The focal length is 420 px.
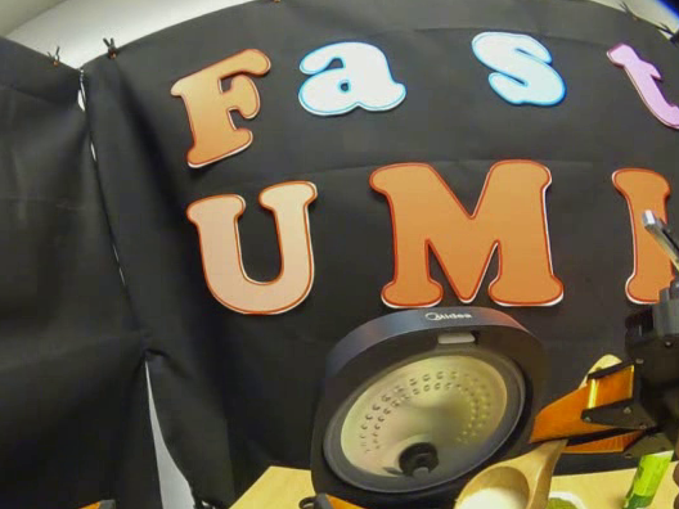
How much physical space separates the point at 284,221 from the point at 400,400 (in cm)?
61.0

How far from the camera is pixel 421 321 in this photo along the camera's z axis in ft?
1.04

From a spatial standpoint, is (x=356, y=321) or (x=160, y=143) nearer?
(x=356, y=321)

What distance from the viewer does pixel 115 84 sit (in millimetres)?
1042

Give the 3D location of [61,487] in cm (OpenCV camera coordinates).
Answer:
(-57.1, 56.6, 59.3)

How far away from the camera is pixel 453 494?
37.8cm

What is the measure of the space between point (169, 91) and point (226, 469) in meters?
1.26

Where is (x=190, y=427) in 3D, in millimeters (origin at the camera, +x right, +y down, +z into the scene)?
(-404, 557, 1011)

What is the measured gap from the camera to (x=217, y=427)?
1.04m

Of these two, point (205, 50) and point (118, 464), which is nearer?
point (118, 464)

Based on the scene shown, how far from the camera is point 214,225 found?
0.94 m

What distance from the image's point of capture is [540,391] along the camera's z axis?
0.34 meters

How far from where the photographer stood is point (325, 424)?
0.33m

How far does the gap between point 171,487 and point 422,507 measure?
1020 millimetres

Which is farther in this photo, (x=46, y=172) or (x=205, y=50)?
(x=205, y=50)

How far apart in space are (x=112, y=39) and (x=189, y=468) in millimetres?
1618

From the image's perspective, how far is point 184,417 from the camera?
3.310 ft
